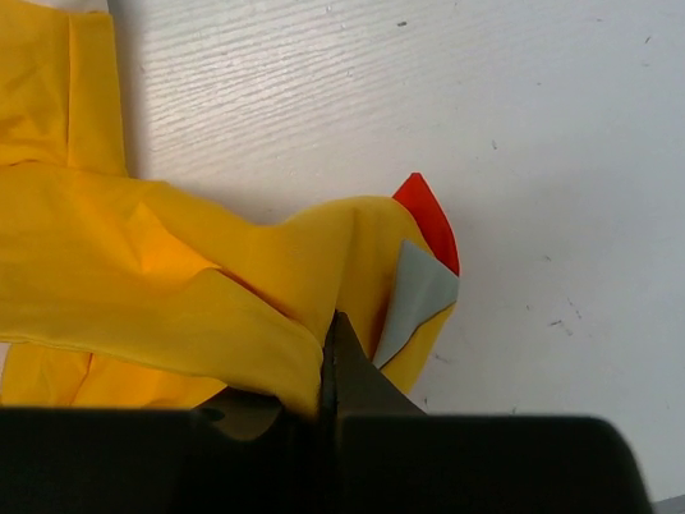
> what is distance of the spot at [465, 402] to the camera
11.0 inches
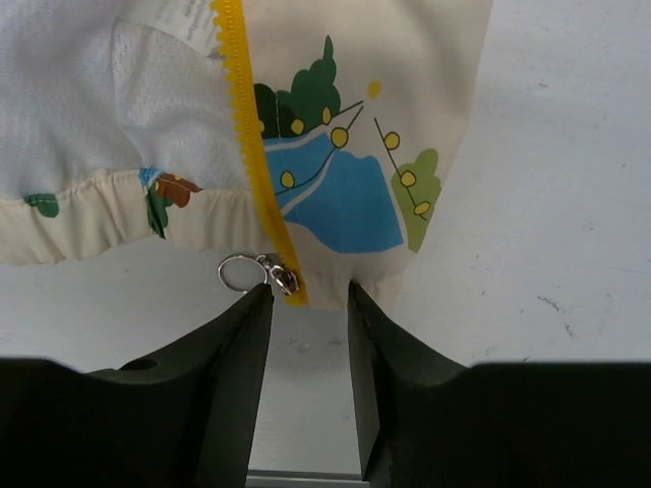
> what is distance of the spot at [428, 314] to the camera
7.2 inches
